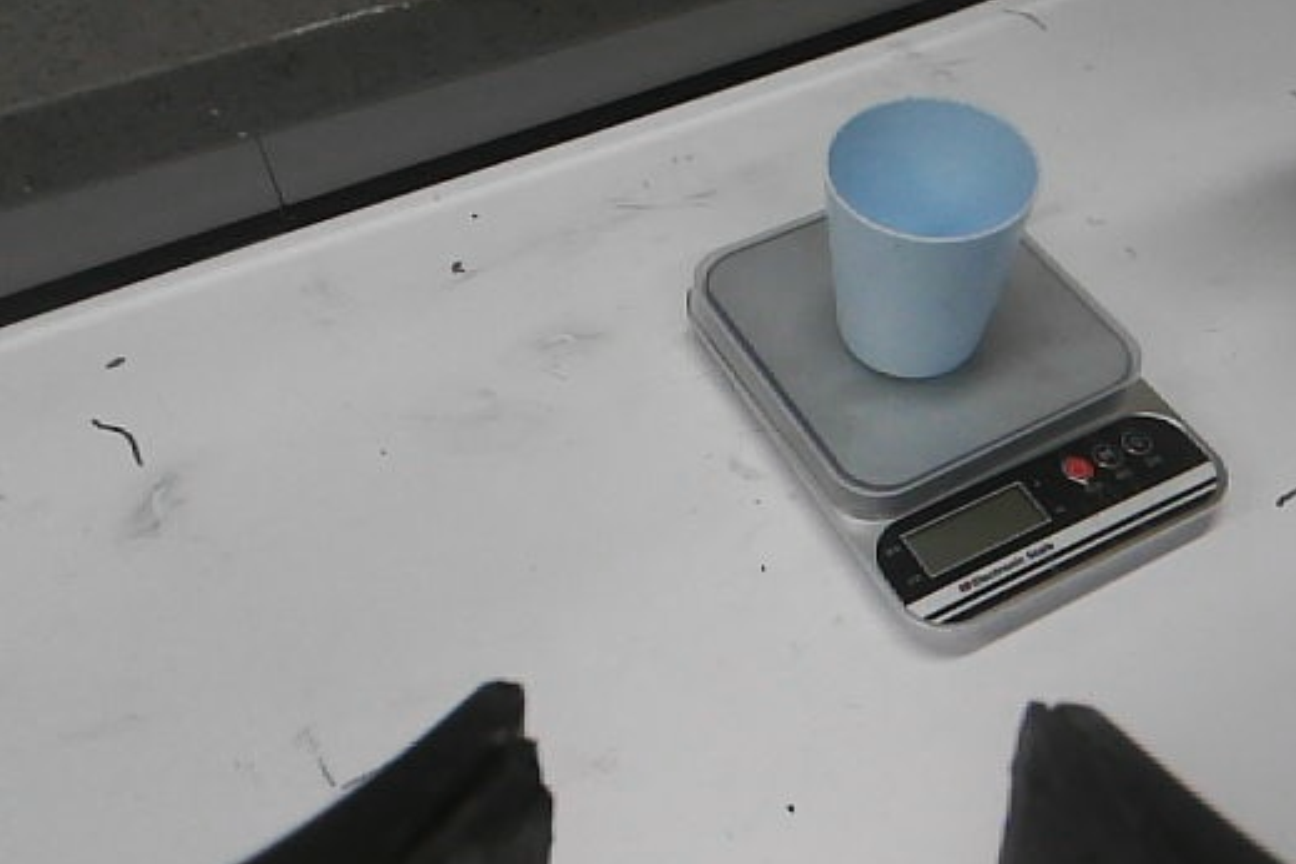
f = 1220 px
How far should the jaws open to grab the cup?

6.6 cm

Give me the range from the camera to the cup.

46.3 cm

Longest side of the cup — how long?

10.0 cm

